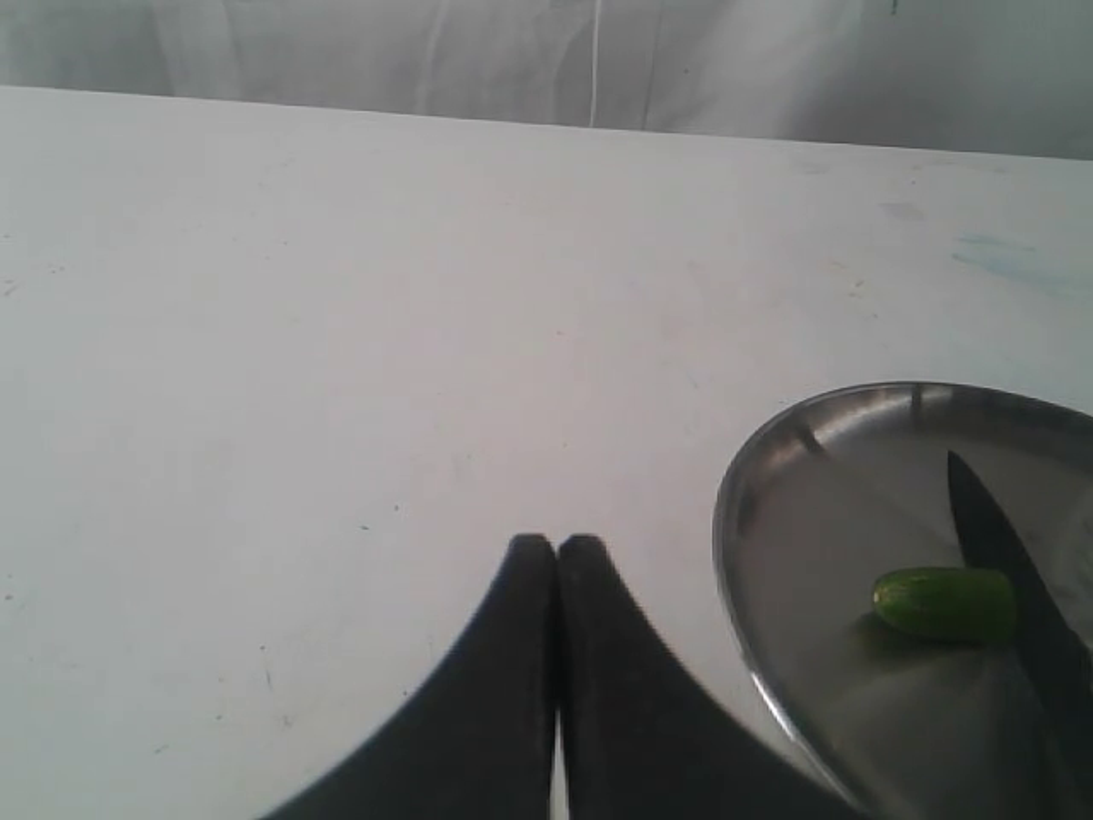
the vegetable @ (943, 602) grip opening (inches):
1
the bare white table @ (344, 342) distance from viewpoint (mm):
432
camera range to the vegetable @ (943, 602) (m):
0.30
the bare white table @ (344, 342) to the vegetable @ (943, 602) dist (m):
0.29
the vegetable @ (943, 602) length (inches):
2
